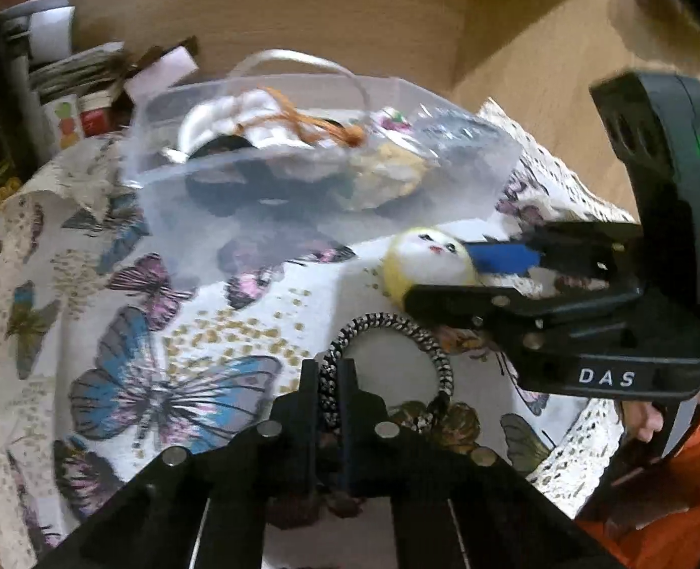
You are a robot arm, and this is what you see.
Q1. distance from camera to the plush at <429, 263>?
A1. From the viewpoint of this photo, the plush at <429, 263> is 14.3 centimeters away.

Q2. Tell me the distance from the viewpoint to the butterfly cloth at <137, 347>.
A2. As far as I can tell, the butterfly cloth at <137, 347> is 11.5 centimeters from the camera.

Q3. What's the depth of the spot at pixel <485, 455> in this frame?
A3. The distance from the camera to the spot at pixel <485, 455> is 6.5 centimeters.

Q4. Can you tell how far the spot at pixel <470, 208> is from the camera?
A4. From where the picture was taken, the spot at pixel <470, 208> is about 23.1 centimeters away.

Q5. In this photo, does the spot at pixel <535, 164> lie less than 20 centimeters from the point the shot was taken from?
A5. No

Q6. How much more remote from the camera is the spot at pixel <309, 35> than the spot at pixel <192, 139>?
A6. The camera's distance to the spot at pixel <309, 35> is greater than its distance to the spot at pixel <192, 139> by 19.4 centimeters.

